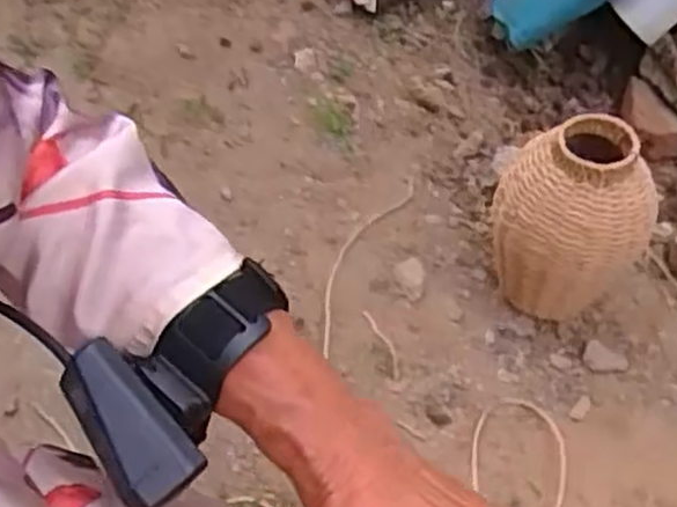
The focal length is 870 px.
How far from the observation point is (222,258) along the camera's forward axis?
0.376 metres

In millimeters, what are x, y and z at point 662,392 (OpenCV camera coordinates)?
(388, 167, 1039)

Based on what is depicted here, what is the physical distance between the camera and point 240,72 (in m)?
1.367

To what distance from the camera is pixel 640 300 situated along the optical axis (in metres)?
1.105

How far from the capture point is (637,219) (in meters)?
0.942

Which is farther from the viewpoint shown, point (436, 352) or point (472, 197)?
point (472, 197)

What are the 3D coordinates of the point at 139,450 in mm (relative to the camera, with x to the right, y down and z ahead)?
(-79, 79, 350)

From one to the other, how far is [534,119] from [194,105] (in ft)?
1.681

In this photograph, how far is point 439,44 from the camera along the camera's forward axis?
4.610ft

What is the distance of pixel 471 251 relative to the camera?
1.143 meters

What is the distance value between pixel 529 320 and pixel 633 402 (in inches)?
6.15

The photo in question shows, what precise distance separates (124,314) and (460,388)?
71.2cm

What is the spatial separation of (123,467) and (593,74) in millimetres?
1218

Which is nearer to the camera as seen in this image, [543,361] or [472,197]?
[543,361]

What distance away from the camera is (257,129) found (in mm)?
1298

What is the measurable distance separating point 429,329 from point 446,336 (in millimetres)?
22

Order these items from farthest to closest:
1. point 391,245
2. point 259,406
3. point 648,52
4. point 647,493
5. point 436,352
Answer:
point 648,52 > point 391,245 > point 436,352 > point 647,493 > point 259,406

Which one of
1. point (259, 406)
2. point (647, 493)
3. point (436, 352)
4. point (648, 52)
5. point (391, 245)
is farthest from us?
point (648, 52)

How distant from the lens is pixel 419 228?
1181mm

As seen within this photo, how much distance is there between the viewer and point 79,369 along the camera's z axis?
1.170 feet

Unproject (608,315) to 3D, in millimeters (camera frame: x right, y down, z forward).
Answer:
(333, 76, 1073)

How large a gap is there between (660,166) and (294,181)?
565 millimetres

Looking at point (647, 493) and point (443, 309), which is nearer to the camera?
point (647, 493)
